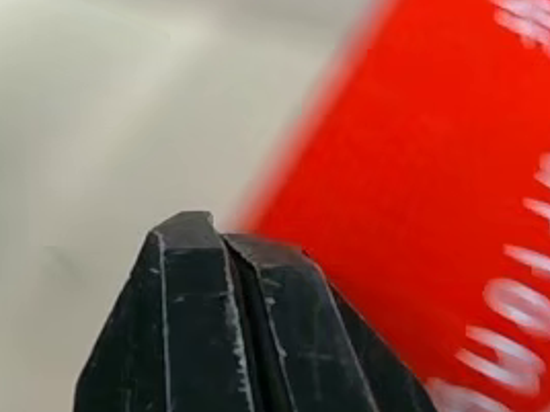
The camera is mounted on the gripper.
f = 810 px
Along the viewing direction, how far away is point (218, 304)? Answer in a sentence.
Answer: The distance from the camera to point (218, 304) is 2.9 inches.
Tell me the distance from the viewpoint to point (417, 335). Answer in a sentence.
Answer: In camera coordinates, point (417, 335) has a depth of 4.3 inches.
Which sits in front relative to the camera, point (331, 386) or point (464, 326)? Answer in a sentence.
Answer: Comparing how far point (331, 386) and point (464, 326) are from the camera, the nearer is point (331, 386).
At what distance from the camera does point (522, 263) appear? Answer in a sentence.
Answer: The depth at point (522, 263) is 4.4 inches.
